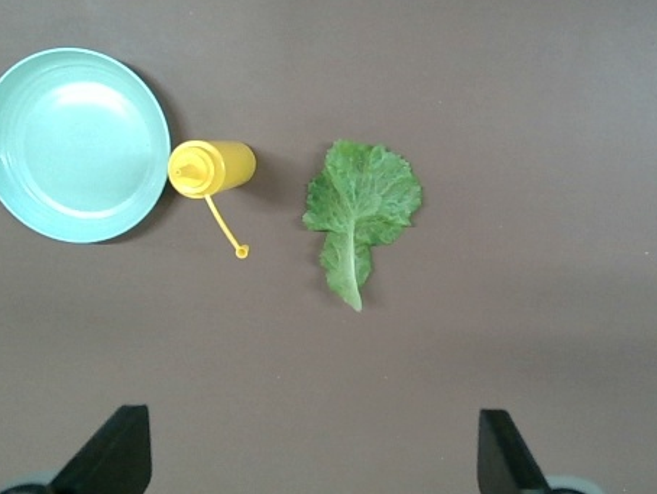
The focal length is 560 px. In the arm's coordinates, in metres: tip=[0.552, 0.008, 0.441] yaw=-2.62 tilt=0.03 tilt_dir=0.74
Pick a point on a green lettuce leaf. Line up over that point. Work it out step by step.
Green lettuce leaf: pixel (361, 209)
Where the gripper would land: (353, 226)
Error right in the picture ≈ 0.009 m
Error up in the picture ≈ 0.018 m
Picture right, in the arm's axes = (cos(yaw), sin(yaw)) = (cos(-2.62), sin(-2.62)) = (-0.867, -0.498)
Picture up, in the arm's axes = (-sin(yaw), cos(yaw)) = (0.498, -0.867)
Move = error right × picture right + error up × picture up = 0.009 × (-0.867, -0.498) + 0.018 × (0.498, -0.867) = (0.001, -0.020) m
Goal = tip + move = (0.552, 0.008) + (0.001, -0.020) = (0.553, -0.012) m
Length of the move = √(0.001² + (-0.020)²) = 0.02002 m
Lined up to begin with (within 0.02 m)? 0.02002 ≥ 0.02, so no
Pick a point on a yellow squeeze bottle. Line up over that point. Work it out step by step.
Yellow squeeze bottle: pixel (212, 168)
Where the gripper would land: (353, 226)
Error right in the picture ≈ -0.109 m
Error up in the picture ≈ 0.066 m
Picture right, in the arm's axes = (cos(yaw), sin(yaw)) = (cos(-2.62), sin(-2.62)) = (-0.867, -0.498)
Picture up, in the arm's axes = (-sin(yaw), cos(yaw)) = (0.498, -0.867)
Move = error right × picture right + error up × picture up = -0.109 × (-0.867, -0.498) + 0.066 × (0.498, -0.867) = (0.127, -0.003) m
Goal = tip + move = (0.552, 0.008) + (0.127, -0.003) = (0.679, 0.005) m
Length of the move = √(0.127² + (-0.003)²) = 0.127 m
Lined up to begin with (within 0.02 m)? 0.127 ≥ 0.02, so no
